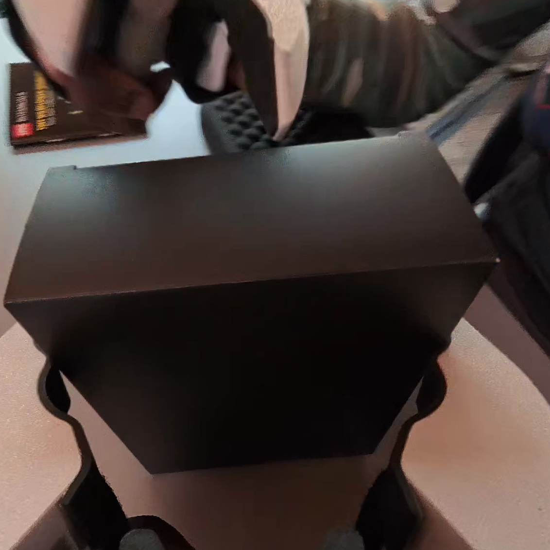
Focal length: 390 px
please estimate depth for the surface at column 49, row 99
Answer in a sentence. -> The surface at column 49, row 99 appears at a camera distance of 14.4 in.
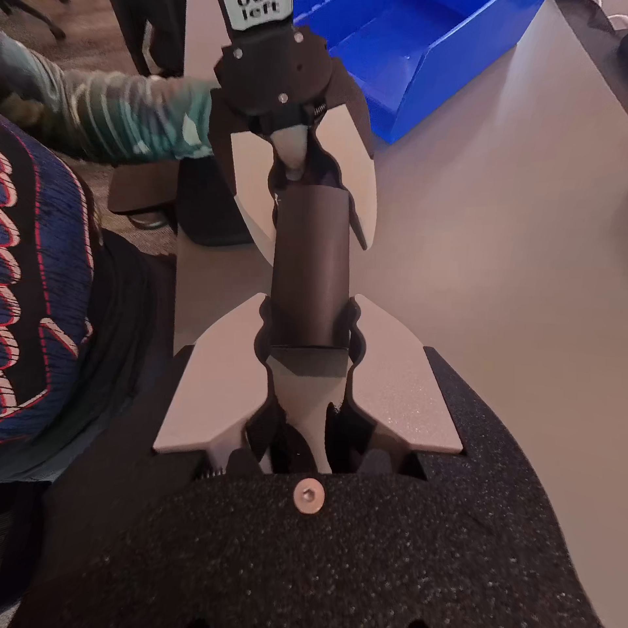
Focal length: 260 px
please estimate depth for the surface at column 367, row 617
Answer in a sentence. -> The surface at column 367, row 617 appears at a camera distance of 1.5 in.
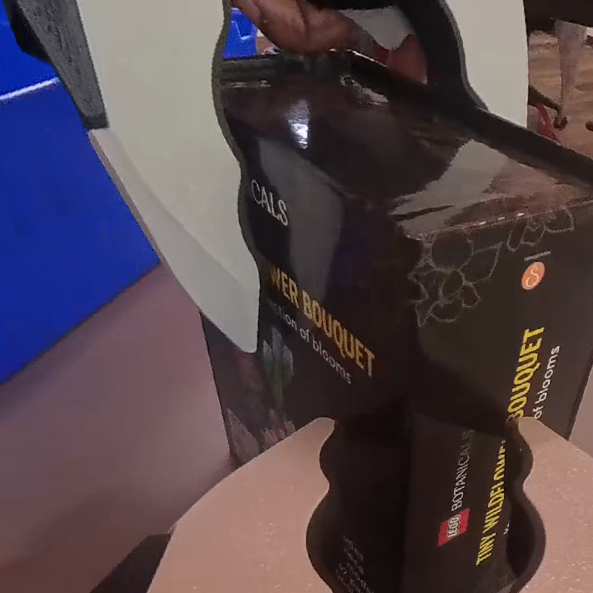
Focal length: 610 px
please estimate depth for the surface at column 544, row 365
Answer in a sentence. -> The surface at column 544, row 365 appears at a camera distance of 5.0 in.
